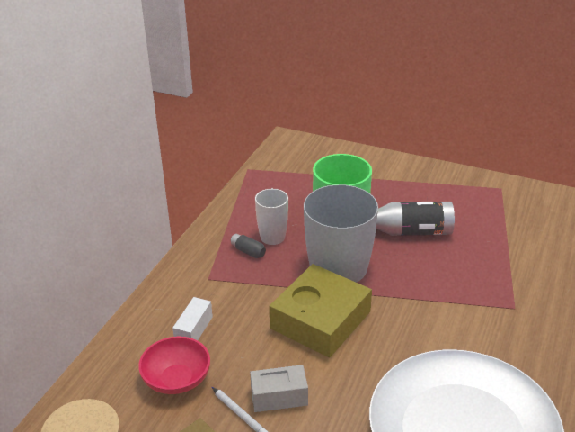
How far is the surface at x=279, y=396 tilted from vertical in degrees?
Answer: 1°
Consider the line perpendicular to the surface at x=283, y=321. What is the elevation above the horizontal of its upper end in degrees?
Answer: 0°
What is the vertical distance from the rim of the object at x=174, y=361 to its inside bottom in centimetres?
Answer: 2.5 centimetres
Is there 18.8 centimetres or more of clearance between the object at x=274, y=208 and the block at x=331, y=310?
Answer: No
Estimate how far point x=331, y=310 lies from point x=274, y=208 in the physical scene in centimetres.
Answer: 19.4 centimetres
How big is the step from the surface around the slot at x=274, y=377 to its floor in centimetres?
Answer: 0.4 centimetres
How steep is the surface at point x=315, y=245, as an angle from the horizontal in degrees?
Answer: 86°
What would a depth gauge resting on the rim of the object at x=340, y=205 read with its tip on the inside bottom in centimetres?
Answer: 9.9 centimetres
